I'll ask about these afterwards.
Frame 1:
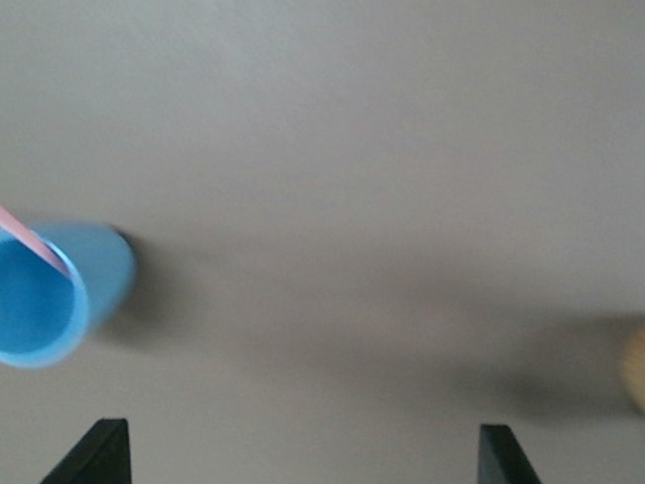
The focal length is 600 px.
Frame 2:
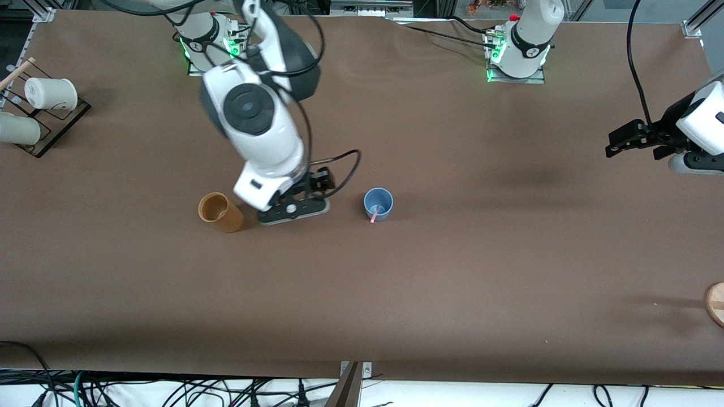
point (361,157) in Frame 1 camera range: 42.0 centimeters
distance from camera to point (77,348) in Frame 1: 46.7 centimeters
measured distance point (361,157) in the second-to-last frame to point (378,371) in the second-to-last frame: 16.1 centimeters
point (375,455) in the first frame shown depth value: 46.4 centimeters
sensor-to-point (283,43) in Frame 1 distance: 41.0 centimeters
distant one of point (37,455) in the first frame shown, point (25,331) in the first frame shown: point (37,455) in the first frame shown
